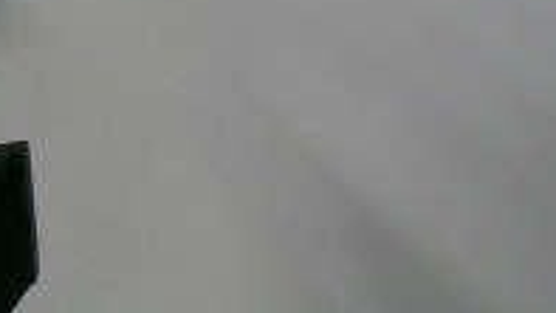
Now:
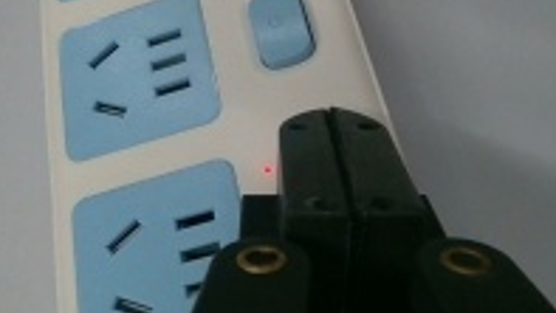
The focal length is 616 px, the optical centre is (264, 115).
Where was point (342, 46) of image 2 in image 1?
out of view
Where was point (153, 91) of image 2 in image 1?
out of view
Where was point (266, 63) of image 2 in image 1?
out of view
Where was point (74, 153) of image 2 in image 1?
out of view
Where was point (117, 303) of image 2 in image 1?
out of view
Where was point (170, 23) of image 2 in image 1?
out of view
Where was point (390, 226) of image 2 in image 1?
on the gripper
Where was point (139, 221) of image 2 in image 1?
out of view
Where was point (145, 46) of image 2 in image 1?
out of view
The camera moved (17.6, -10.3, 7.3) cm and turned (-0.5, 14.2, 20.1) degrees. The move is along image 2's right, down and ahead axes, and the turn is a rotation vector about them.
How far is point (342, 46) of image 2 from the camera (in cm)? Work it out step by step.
In image 1: out of view, so can't triangulate
Depth by eye: about 12.2 cm
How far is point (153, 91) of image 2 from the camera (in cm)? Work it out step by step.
In image 1: out of view, so can't triangulate
Depth by eye: about 12.7 cm
